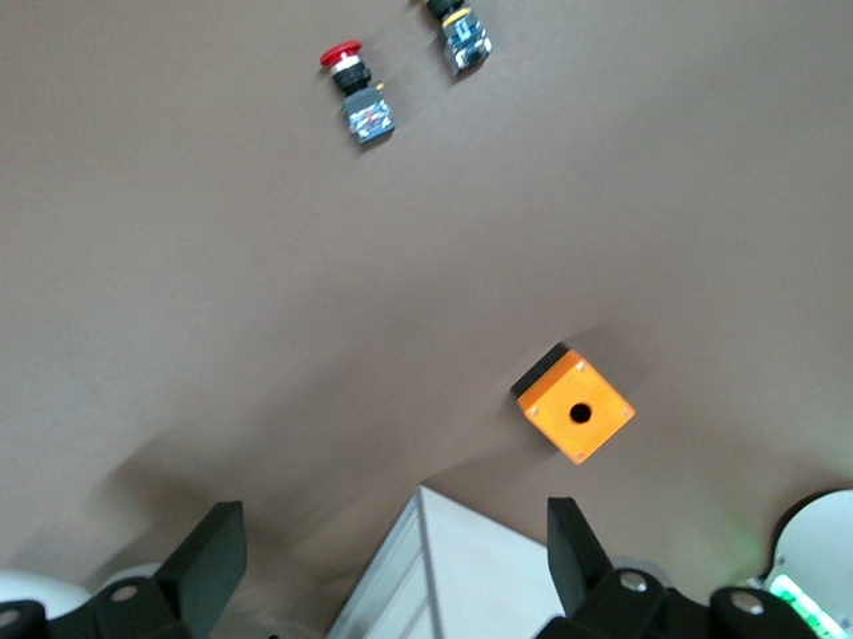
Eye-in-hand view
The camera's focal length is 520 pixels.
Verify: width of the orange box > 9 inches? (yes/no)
no
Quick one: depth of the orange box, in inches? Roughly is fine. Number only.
18
